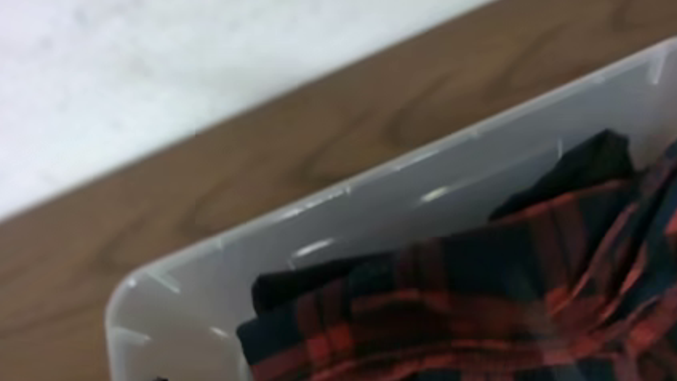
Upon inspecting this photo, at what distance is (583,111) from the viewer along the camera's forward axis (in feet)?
0.98

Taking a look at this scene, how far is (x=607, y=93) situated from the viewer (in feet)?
0.97

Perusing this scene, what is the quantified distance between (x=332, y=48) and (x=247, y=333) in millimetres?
308

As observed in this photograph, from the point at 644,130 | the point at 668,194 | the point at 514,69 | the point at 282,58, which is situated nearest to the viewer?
the point at 668,194

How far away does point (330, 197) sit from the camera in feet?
1.00

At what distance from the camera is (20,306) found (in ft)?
1.65

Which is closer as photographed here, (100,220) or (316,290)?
(316,290)

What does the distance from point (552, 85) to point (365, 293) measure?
0.29 meters

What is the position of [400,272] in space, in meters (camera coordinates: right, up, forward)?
(0.036, -0.047, 0.291)

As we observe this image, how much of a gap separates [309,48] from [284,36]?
30 mm

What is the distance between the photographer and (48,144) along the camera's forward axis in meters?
0.51

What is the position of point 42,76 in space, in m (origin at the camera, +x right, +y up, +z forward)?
(-0.237, 0.091, 0.454)

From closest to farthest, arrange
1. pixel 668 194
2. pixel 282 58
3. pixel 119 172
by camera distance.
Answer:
1. pixel 668 194
2. pixel 282 58
3. pixel 119 172

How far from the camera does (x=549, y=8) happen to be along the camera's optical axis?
49.7 cm

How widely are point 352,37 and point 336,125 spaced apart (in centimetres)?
9.0

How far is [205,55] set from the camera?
0.48 metres

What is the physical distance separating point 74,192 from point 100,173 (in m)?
0.03

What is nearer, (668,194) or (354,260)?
(668,194)

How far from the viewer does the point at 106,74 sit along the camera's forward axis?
46.9 cm

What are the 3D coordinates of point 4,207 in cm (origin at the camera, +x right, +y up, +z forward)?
(-32.6, -1.8, 55.1)

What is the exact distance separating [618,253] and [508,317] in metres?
0.07

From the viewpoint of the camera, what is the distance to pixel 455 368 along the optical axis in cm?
24.6

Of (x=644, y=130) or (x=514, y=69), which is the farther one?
(x=514, y=69)
